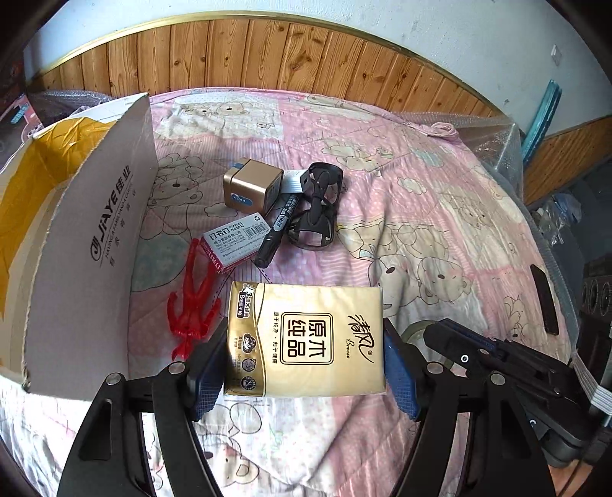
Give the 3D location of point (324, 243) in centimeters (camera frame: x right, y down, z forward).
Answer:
(2.0, -1.7, 24.5)

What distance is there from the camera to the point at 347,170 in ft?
1.160

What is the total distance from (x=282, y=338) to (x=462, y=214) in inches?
17.35

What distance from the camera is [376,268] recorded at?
10.13 inches

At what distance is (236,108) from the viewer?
1.374 ft

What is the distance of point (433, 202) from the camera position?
0.367m

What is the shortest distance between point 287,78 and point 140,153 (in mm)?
444

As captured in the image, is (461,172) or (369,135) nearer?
(369,135)

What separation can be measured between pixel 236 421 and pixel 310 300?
132 mm

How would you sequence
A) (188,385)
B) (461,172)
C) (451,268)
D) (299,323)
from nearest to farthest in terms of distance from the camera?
1. (188,385)
2. (299,323)
3. (451,268)
4. (461,172)

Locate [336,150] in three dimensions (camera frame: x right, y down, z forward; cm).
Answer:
(5.3, -19.2, 38.2)

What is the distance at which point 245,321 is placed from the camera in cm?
9.6

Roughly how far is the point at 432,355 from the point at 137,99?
0.434 meters

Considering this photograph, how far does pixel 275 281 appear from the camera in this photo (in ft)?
0.737

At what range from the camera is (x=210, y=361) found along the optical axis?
80mm

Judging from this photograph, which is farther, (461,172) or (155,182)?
(461,172)

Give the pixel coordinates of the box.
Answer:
[88,236]

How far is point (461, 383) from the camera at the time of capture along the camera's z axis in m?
0.065

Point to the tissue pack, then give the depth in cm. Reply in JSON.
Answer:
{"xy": [306, 336], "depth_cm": 9.6}
